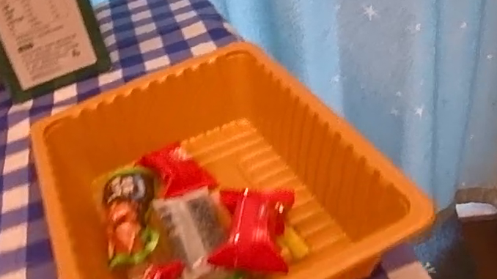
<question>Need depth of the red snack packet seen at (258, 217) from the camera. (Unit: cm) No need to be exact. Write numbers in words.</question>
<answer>Thirty-five centimetres.</answer>
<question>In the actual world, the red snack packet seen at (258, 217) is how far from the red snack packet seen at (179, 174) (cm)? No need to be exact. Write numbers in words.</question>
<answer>Eleven centimetres.</answer>
